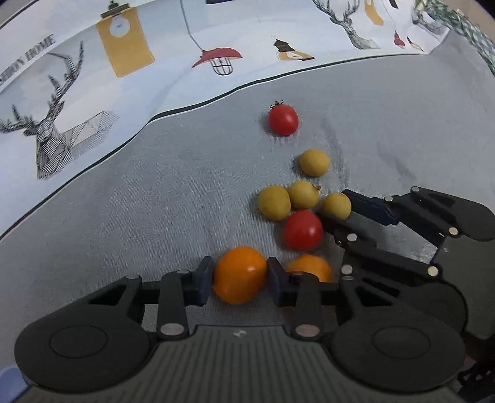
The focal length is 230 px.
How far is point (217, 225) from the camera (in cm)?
17.7
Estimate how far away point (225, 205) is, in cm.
18.4
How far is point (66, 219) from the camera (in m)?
0.169
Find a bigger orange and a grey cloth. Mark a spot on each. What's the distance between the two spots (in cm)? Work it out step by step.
Bigger orange: at (239, 277), depth ~ 13.4 cm
Grey cloth: at (396, 123), depth ~ 24.9 cm
Offset in the image plane ~ 26.5 cm
Depth offset = 24.9 - 13.4 = 11.5 cm
Distance = sqrt(offset in the image plane**2 + depth offset**2) = sqrt(26.5**2 + 11.5**2) = 28.9 cm
